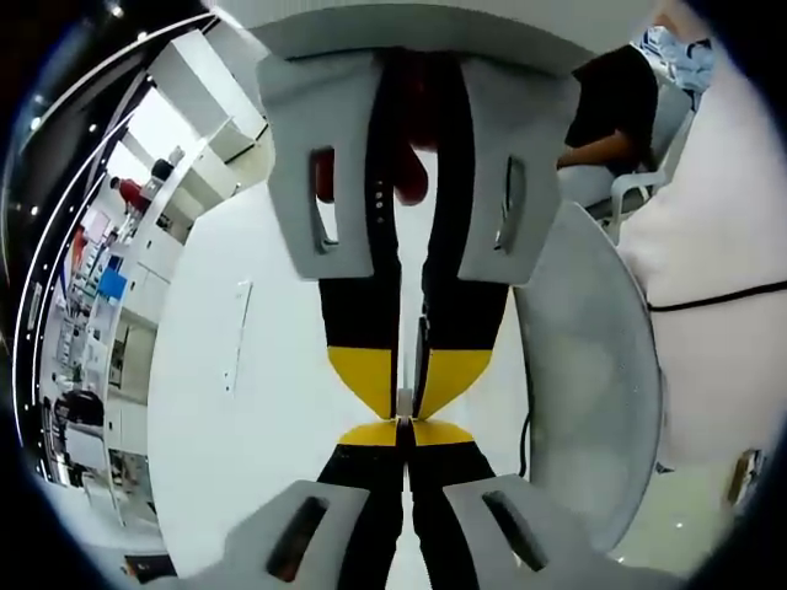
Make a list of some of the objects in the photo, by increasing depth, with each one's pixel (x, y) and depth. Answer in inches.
1. white strip: [237, 307], 21.9 in
2. white cabinet: [210, 182], 84.4 in

